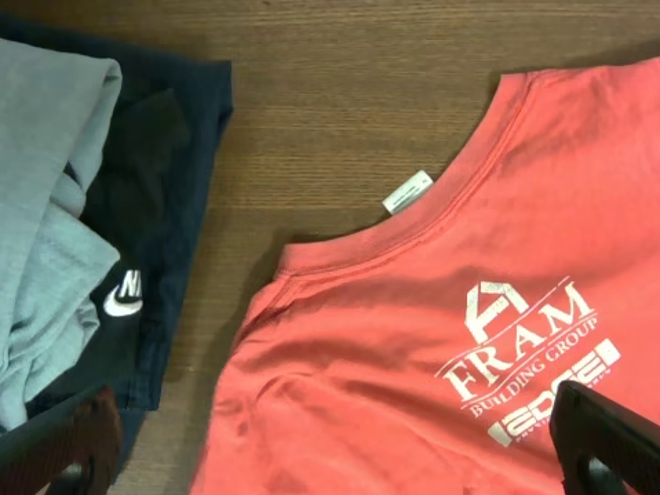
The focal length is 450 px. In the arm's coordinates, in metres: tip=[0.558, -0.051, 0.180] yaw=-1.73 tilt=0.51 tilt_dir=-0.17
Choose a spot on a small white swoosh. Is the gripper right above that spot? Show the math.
Small white swoosh: at (119, 309)
Where the gripper would land: (333, 321)
Gap right in the picture: about -0.114 m
Gap up in the picture: about 0.008 m
Picture right, in the arm's axes = (cos(yaw), sin(yaw)) = (cos(-1.73), sin(-1.73)) = (-0.159, -0.987)
Picture up, in the arm's axes = (-sin(yaw), cos(yaw)) = (0.987, -0.159)
Move = gap right * picture right + gap up * picture up = -0.114 * (-0.159, -0.987) + 0.008 * (0.987, -0.159) = (0.026, 0.111) m
New position = tip + move = (0.558, -0.051) + (0.026, 0.111) = (0.584, 0.060) m
Distance to move = sqrt(0.026^2 + 0.111^2) = 0.114 m
Lined up (within 0.02 m)? 0.114 >= 0.02, so no
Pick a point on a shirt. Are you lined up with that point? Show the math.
Shirt: at (575, 264)
Where the gripper would land: (333, 321)
Gap right in the picture: about 0.151 m
Gap up in the picture: about 0.036 m
Picture right, in the arm's axes = (cos(yaw), sin(yaw)) = (cos(-1.73), sin(-1.73)) = (-0.159, -0.987)
Picture up, in the arm's axes = (-sin(yaw), cos(yaw)) = (0.987, -0.159)
Move = gap right * picture right + gap up * picture up = 0.151 * (-0.159, -0.987) + 0.036 * (0.987, -0.159) = (0.012, -0.155) m
New position = tip + move = (0.558, -0.051) + (0.012, -0.155) = (0.570, -0.206) m
Distance to move = sqrt(0.012^2 + (-0.155)^2) = 0.155 m
Lined up (within 0.02 m)? 0.155 >= 0.02, so no
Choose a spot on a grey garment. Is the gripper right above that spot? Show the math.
Grey garment: at (4, 104)
Where the gripper would land: (333, 321)
Gap right in the picture: about -0.147 m
Gap up in the picture: about 0.102 m
Picture right, in the arm's axes = (cos(yaw), sin(yaw)) = (cos(-1.73), sin(-1.73)) = (-0.159, -0.987)
Picture up, in the arm's axes = (-sin(yaw), cos(yaw)) = (0.987, -0.159)
Move = gap right * picture right + gap up * picture up = -0.147 * (-0.159, -0.987) + 0.102 * (0.987, -0.159) = (0.124, 0.129) m
New position = tip + move = (0.558, -0.051) + (0.124, 0.129) = (0.682, 0.078) m
Distance to move = sqrt(0.124^2 + 0.129^2) = 0.179 m
Lined up (within 0.02 m)? 0.179 >= 0.02, so no
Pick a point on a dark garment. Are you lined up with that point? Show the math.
Dark garment: at (149, 222)
Where the gripper would land: (333, 321)
Gap right in the picture: about -0.100 m
Gap up in the picture: about 0.055 m
Picture right, in the arm's axes = (cos(yaw), sin(yaw)) = (cos(-1.73), sin(-1.73)) = (-0.159, -0.987)
Picture up, in the arm's axes = (-sin(yaw), cos(yaw)) = (0.987, -0.159)
Move = gap right * picture right + gap up * picture up = -0.100 * (-0.159, -0.987) + 0.055 * (0.987, -0.159) = (0.070, 0.090) m
New position = tip + move = (0.558, -0.051) + (0.070, 0.090) = (0.628, 0.039) m
Distance to move = sqrt(0.070^2 + 0.090^2) = 0.114 m
Lined up (within 0.02 m)? 0.114 >= 0.02, so no
